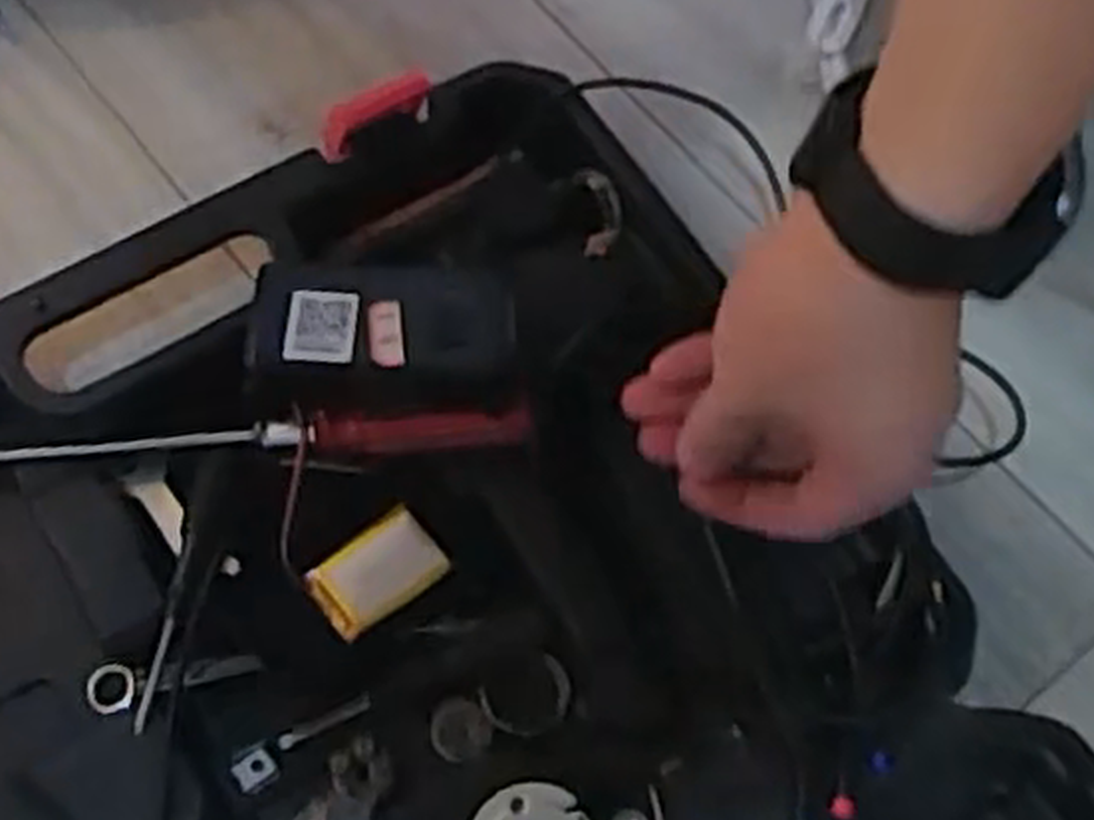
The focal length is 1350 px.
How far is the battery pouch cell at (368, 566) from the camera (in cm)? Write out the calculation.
Edge pixels: (323, 615), (431, 536)
True size: about 5.2 cm
Size in the image = sqrt((431 - 323)^2 + (615 - 536)^2) = 134 px
Distance from the camera = focal length * true size / size in the image = 1350 * 5.2 / 134 = 52.4 cm
